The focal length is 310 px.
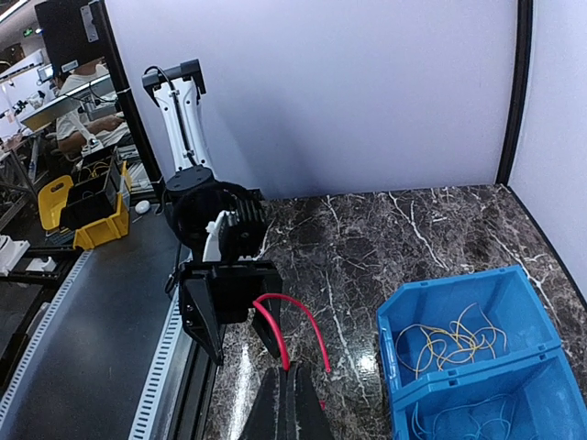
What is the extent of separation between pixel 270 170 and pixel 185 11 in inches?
18.13

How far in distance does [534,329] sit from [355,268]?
13.92 inches

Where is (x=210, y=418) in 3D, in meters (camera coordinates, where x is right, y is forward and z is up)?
(-0.113, 0.405, -0.301)

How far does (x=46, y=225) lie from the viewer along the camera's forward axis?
3.700 ft

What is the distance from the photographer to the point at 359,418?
0.378 m

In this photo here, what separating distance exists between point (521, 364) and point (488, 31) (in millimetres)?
702

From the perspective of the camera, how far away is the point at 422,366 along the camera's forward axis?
0.415 m

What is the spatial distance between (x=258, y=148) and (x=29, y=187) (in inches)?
129.26

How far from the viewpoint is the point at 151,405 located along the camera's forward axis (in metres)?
0.423

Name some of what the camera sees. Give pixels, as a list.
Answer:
- red cable (274,325)

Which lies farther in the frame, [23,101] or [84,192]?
[23,101]

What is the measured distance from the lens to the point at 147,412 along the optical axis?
1.355 ft

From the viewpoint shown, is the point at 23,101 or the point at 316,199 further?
the point at 23,101

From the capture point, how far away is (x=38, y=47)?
107.97 inches

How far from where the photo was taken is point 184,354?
1.637 feet

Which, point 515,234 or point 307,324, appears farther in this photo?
point 515,234

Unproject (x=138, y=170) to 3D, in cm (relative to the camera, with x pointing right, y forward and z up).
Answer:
(-57.6, 113.1, 19.9)

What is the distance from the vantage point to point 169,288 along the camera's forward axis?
623 mm
